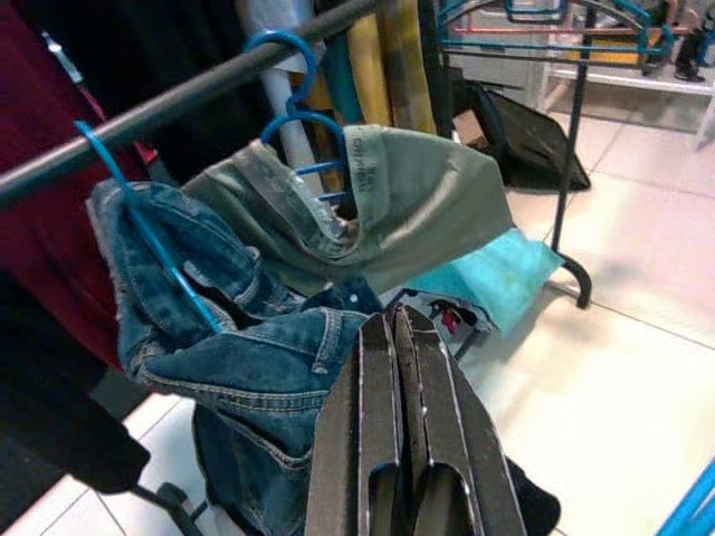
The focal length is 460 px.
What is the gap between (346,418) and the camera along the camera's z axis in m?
0.075

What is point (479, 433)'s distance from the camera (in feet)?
0.237

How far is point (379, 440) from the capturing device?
0.229 feet

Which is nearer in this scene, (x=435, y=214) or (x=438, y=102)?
(x=435, y=214)

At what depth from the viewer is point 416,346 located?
87 mm

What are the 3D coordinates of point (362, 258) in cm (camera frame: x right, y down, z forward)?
(0.3, -0.7, 39.5)

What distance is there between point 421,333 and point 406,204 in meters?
0.294

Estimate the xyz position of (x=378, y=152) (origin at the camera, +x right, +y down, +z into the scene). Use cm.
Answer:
(1.4, -8.7, 34.4)

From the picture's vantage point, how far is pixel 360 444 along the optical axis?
0.228ft

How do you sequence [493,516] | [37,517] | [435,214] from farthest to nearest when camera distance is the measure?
[37,517]
[435,214]
[493,516]

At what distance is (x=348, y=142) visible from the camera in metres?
0.333

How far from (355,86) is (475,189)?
295 millimetres

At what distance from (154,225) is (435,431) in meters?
0.262

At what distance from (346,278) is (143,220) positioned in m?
0.175

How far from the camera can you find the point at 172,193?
294mm

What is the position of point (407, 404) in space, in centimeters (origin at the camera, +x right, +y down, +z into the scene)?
(0.8, 2.4, 7.8)

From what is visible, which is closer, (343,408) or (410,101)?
(343,408)

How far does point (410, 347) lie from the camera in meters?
0.088

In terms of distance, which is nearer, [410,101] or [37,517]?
[410,101]

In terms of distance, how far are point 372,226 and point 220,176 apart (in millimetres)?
127

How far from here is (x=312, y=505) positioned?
0.219 ft

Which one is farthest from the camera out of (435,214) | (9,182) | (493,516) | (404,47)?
(404,47)

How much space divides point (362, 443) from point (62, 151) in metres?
0.264
